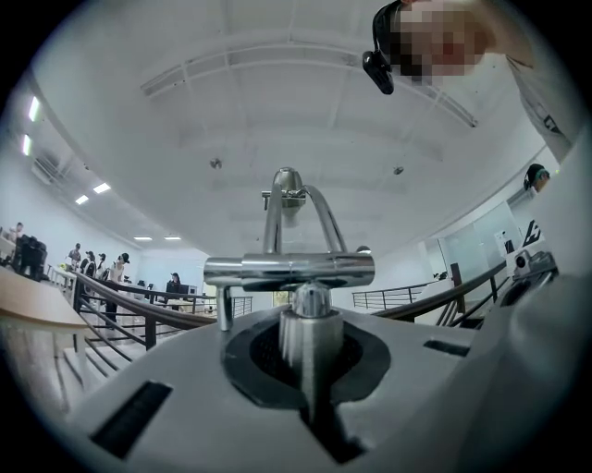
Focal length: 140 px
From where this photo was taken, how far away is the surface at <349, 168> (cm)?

292.0 cm

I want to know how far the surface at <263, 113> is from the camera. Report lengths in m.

1.819 m

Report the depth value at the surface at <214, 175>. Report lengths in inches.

112.0 in

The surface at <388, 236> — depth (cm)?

531.0 cm

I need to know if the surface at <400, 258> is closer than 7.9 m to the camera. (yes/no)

Yes

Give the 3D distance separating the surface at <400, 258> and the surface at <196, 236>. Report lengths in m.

6.709 m

